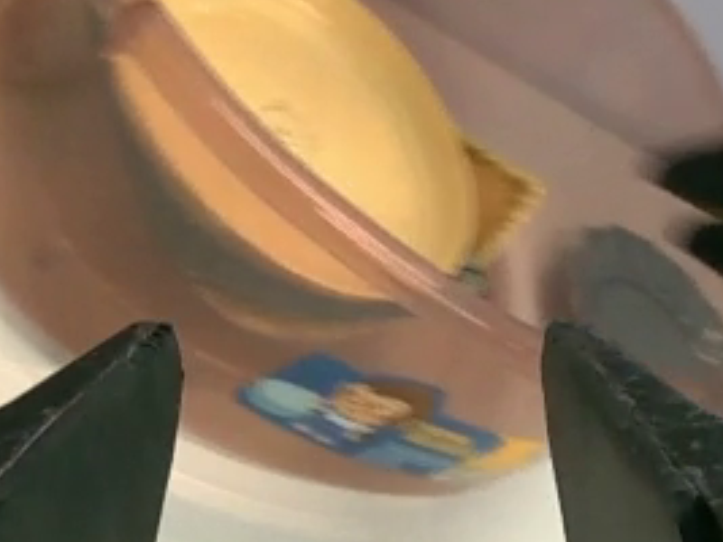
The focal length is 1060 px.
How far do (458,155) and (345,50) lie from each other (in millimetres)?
78

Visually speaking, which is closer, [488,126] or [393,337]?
[393,337]

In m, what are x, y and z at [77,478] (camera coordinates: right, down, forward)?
(-0.028, 0.020, 0.106)

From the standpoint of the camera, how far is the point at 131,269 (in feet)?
1.16

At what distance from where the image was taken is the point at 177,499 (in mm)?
407

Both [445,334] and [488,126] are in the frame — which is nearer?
[445,334]

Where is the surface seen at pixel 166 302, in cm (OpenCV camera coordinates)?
(-6.5, 1.0, 35.6)

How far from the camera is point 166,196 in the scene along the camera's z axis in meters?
0.32

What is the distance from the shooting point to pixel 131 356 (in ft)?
0.42

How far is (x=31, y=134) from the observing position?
13.60 inches

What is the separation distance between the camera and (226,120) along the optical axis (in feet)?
0.94

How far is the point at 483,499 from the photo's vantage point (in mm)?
523

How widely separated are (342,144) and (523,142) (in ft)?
0.57

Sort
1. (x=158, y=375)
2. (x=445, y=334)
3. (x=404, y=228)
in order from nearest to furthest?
(x=158, y=375) → (x=445, y=334) → (x=404, y=228)

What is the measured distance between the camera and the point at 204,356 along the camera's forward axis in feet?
1.21

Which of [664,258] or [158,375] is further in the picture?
[664,258]

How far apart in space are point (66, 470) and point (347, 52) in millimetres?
442

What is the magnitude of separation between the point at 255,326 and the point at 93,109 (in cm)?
8.7

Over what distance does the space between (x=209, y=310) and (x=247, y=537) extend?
0.11 m

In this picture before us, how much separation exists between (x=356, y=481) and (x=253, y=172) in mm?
187

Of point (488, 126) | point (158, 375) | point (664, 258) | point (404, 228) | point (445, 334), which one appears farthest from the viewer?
point (488, 126)

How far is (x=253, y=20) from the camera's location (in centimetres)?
49.2

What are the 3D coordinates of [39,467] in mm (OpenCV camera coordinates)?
(-28, 17, 95)
